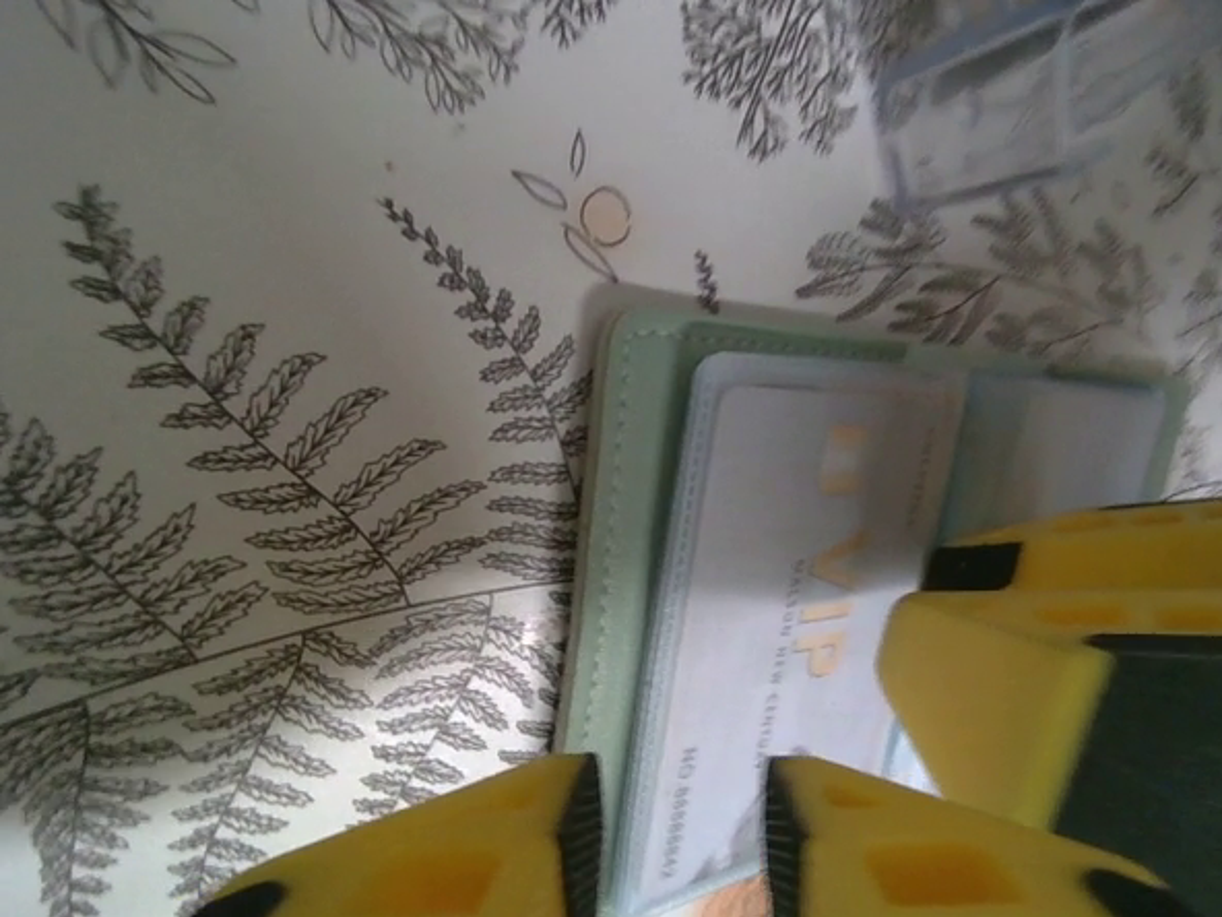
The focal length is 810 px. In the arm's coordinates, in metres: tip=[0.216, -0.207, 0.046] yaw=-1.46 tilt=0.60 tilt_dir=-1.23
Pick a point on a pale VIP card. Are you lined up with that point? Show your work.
Pale VIP card: pixel (818, 504)
Going straight down, the gripper lands at: (570, 683)
Gap right in the picture ≈ 0.044 m
Gap up in the picture ≈ 0.020 m
Picture right, in the arm's axes = (cos(yaw), sin(yaw)) = (cos(-1.46), sin(-1.46)) = (0.111, -0.994)
Picture up, in the arm's axes = (-sin(yaw), cos(yaw)) = (0.994, 0.111)
Move = gap right · picture right + gap up · picture up = 0.044 · (0.111, -0.994) + 0.020 · (0.994, 0.111) = (0.025, -0.042) m
Goal = tip + move = (0.216, -0.207) + (0.025, -0.042) = (0.241, -0.249) m
Distance to move = √(0.025² + (-0.042)²) = 0.049 m
Lined up (within 0.02 m)? 0.049 ≥ 0.02, so no
